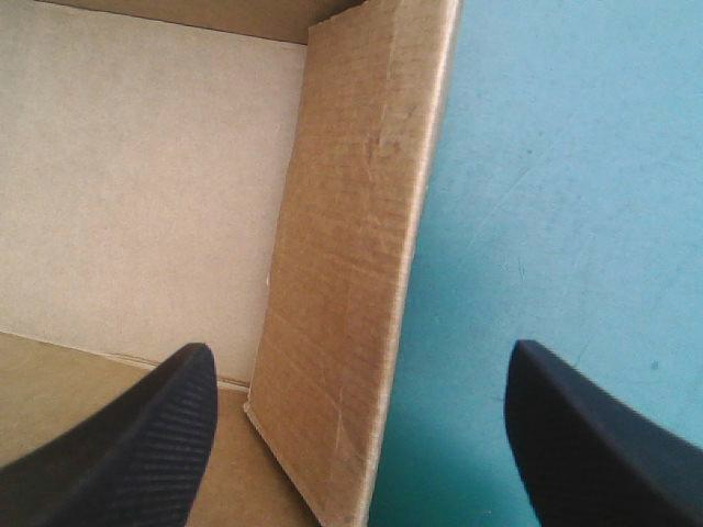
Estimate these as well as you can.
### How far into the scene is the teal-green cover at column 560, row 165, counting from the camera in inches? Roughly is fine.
Approx. 10in.

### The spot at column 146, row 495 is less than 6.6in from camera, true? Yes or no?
Yes.

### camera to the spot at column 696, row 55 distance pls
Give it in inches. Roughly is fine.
Approx. 10in.

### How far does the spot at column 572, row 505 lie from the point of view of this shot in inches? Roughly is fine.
Approx. 4in.

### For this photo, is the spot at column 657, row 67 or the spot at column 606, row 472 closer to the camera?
The spot at column 606, row 472.

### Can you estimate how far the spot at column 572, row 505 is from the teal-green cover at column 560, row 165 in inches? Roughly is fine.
Approx. 8in.

